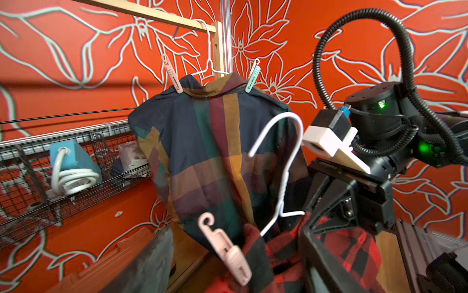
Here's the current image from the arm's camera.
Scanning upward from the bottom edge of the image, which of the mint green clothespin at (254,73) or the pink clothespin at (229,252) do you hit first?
the pink clothespin

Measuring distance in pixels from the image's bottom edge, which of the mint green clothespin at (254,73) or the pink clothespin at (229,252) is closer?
the pink clothespin

